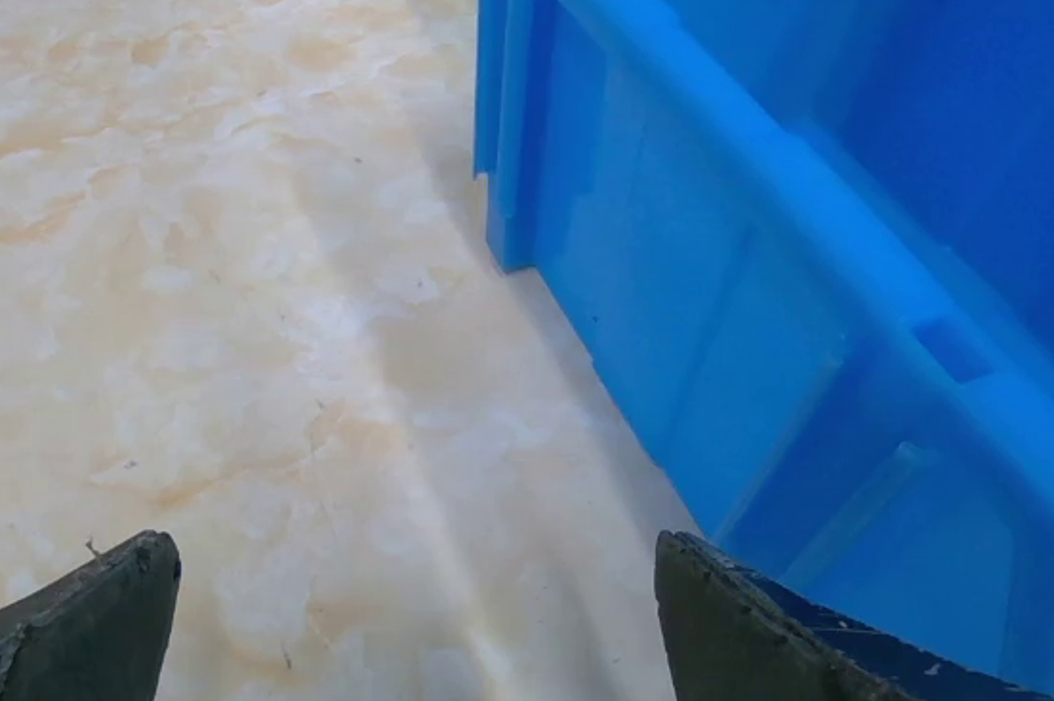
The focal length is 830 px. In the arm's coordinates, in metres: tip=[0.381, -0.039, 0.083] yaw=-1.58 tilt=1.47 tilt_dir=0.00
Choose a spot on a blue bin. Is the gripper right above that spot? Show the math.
Blue bin: at (854, 400)
Going straight down, the gripper lands at: (431, 679)
Error right in the picture ≈ 0.073 m
Error up in the picture ≈ 0.012 m
Picture right, in the arm's axes = (cos(yaw), sin(yaw)) = (cos(-1.58), sin(-1.58)) = (-0.009, -1.000)
Picture up, in the arm's axes = (-sin(yaw), cos(yaw)) = (1.000, -0.009)
Move = error right * picture right + error up * picture up = 0.073 * (-0.009, -1.000) + 0.012 * (1.000, -0.009) = (0.011, -0.073) m
Target = tip + move = (0.381, -0.039) + (0.011, -0.073) = (0.392, -0.112) m
Distance to move = sqrt(0.011^2 + (-0.073)^2) = 0.074 m
Lined up (within 0.02 m)? 0.074 >= 0.02, so no
